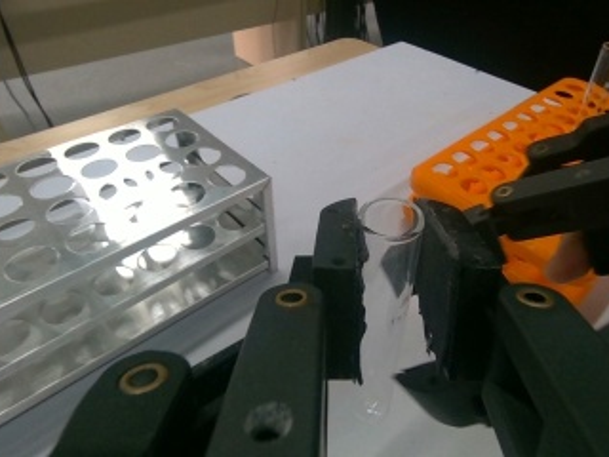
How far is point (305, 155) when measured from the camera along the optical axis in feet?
1.200

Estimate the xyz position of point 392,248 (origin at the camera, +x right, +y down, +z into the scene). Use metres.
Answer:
(0.021, 0.005, 0.097)

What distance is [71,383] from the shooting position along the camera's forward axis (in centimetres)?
21.3

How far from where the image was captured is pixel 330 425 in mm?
197

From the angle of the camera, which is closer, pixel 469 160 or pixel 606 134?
pixel 606 134

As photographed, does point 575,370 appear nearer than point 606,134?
Yes

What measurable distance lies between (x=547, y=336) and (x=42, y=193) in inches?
8.91

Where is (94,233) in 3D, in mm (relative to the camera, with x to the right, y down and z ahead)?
(-92, 2, 192)

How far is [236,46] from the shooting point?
2241 mm

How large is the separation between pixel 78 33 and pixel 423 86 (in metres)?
1.254

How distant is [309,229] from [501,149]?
0.148m

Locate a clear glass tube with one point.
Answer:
(385,286)

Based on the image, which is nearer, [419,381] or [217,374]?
[217,374]

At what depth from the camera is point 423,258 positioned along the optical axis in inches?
4.01

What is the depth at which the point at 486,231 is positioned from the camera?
0.136 m

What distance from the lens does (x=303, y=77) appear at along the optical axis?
0.482 m

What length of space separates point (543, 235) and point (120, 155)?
8.34 inches

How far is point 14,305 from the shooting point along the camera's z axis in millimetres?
169
